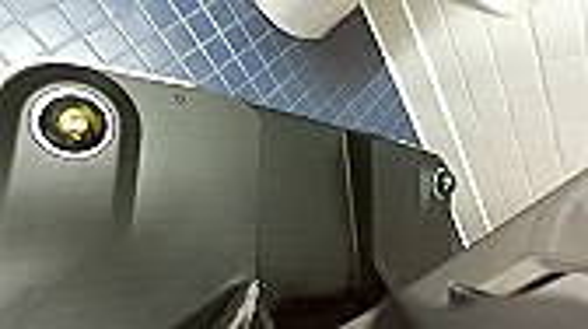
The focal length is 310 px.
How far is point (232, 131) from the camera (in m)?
0.328
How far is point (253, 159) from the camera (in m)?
0.339
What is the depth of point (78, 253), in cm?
23.5
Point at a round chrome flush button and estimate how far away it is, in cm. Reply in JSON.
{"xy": [71, 117], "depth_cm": 23.4}
